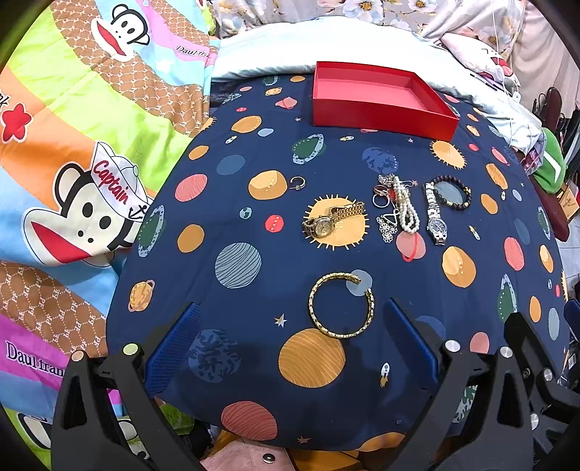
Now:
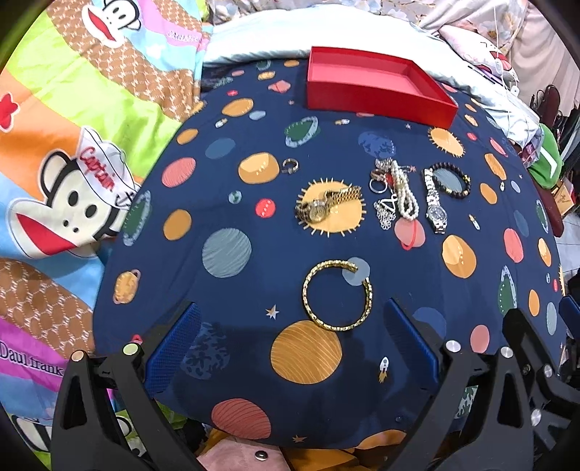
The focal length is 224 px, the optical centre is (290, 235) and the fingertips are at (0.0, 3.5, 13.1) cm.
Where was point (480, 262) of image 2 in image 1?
[480, 272]
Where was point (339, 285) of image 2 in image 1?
[343, 295]
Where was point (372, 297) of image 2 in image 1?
[374, 307]
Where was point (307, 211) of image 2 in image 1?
[313, 227]
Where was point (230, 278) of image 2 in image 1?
[241, 288]
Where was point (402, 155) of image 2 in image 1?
[405, 169]
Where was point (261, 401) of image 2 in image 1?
[268, 403]
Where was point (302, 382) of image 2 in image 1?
[308, 386]
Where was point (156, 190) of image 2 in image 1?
[169, 204]
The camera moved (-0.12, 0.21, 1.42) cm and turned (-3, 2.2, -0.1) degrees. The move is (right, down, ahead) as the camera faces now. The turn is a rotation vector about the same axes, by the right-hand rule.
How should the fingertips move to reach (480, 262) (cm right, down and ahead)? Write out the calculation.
Match in image 1: (480, 272)
Lens distortion: noticeable, but triangulation still works here
Without the rotation = (480, 272) rotated by (3, -2.2, 0.1) degrees = (464, 259)
Parallax in x = 464 - 480 = -16 px
Pixels from centre = 464 - 290 = 174 px
Depth = (focal length * move right - pixels from centre * move ahead) / parallax = (224 * (-0.12) - 174 * 1.42) / (-16) = (-26.88 - 247.08) / (-16) = -273.96 / (-16) = 17.1 cm
Right of the camera ~ 20.2 cm
Down from the camera ~ 2.9 cm
From the fingertips = (right, down, depth) - fingertips = (20.2, 2.9, 17.1) - (0.0, 3.5, 13.1) = (20.2, -0.6, 4.0) cm
Between the fingers? no
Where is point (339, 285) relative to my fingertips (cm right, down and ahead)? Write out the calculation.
Match in image 1: (343, 295)
Lens distortion: small
Without the rotation = (343, 295) rotated by (3, -2.2, 0.1) degrees = (333, 282)
Parallax in x = 333 - 339 = -6 px, too small to triangulate
Depth by eye ~ 18.0 cm
Right of the camera ~ 4.1 cm
Down from the camera ~ 4.2 cm
From the fingertips = (right, down, depth) - fingertips = (4.1, 4.2, 18.0) - (0.0, 3.5, 13.1) = (4.1, 0.7, 4.9) cm
Between the fingers? no
